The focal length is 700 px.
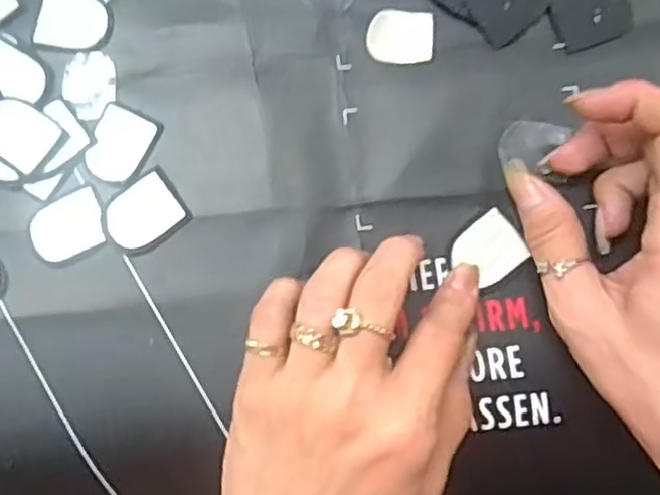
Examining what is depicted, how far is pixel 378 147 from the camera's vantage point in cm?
30.0

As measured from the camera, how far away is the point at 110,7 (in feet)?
0.954

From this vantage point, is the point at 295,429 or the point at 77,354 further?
the point at 77,354

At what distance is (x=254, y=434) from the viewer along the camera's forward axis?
0.259m

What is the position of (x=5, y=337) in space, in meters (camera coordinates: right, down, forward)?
(-0.132, 0.037, 0.276)

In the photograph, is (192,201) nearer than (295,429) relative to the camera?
No

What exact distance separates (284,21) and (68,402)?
18.3 centimetres

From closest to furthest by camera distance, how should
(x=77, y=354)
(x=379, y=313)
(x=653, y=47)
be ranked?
(x=379, y=313) < (x=77, y=354) < (x=653, y=47)

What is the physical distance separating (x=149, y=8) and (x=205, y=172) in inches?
3.12

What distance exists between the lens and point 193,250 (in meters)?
0.286

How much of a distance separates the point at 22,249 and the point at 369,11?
0.181 metres

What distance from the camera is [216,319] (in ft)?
0.932

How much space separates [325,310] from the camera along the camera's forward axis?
0.814 feet

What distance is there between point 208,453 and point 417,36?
19.3 centimetres

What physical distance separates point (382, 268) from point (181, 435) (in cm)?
10.7

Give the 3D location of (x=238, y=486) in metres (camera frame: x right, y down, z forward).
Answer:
(-0.034, 0.086, 0.263)

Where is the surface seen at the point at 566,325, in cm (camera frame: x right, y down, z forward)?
(8.5, 2.7, 27.0)

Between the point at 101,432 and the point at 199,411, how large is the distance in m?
0.040

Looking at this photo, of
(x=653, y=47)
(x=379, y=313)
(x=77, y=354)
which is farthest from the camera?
(x=653, y=47)

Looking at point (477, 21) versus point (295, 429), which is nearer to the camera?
point (295, 429)

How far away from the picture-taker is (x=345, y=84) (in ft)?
0.982

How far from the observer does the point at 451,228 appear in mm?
298

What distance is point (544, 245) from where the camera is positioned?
28.2cm
